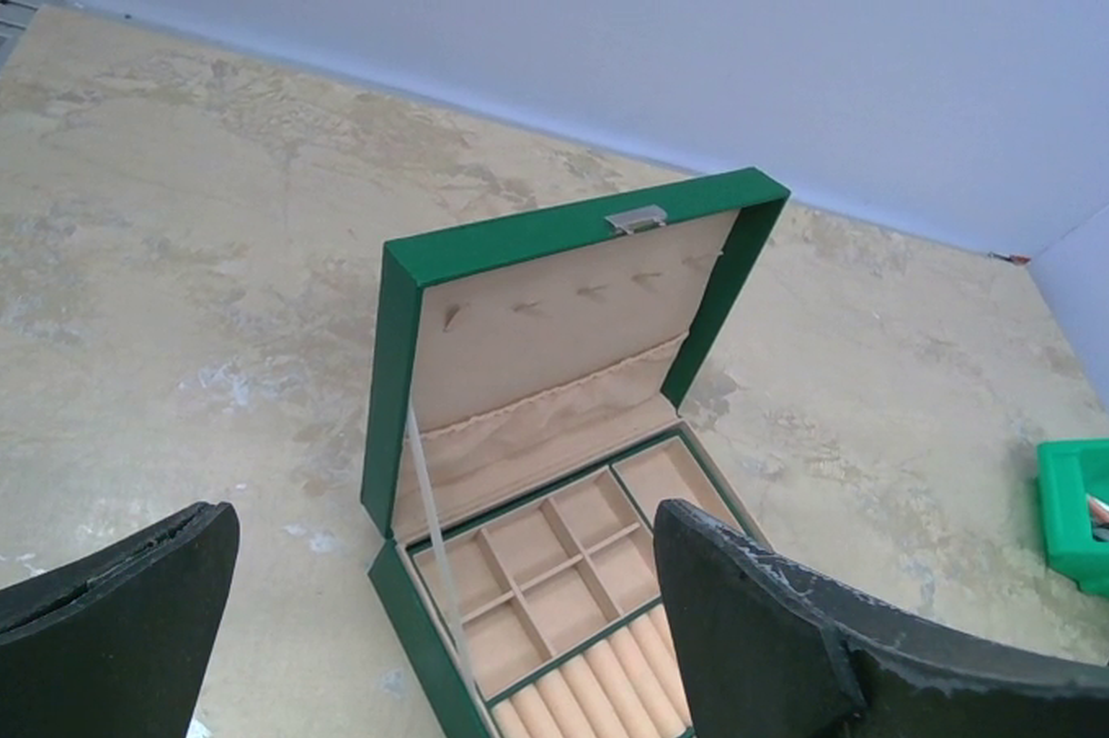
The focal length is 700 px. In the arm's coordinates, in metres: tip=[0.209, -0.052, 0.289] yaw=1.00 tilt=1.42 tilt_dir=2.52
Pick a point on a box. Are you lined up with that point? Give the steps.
Box: at (552, 309)
Going straight down, the gripper lands at: (311, 724)
Offset right in the image ≈ 0.080 m
Offset up in the image ≈ 0.169 m
Image right, in the arm's axes = (cos(yaw), sin(yaw)) = (cos(1.00), sin(1.00)) = (0.540, 0.841)
Image up, in the arm's axes = (-sin(yaw), cos(yaw)) = (-0.841, 0.540)
Move = offset right × image right + offset up × image up = 0.080 × (0.540, 0.841) + 0.169 × (-0.841, 0.540) = (-0.099, 0.159) m
New position = tip + move = (0.209, -0.052) + (-0.099, 0.159) = (0.110, 0.107) m
Distance to move = √((-0.099)² + 0.159²) = 0.187 m
Lined up (within 0.02 m)? 0.187 ≥ 0.02, so no
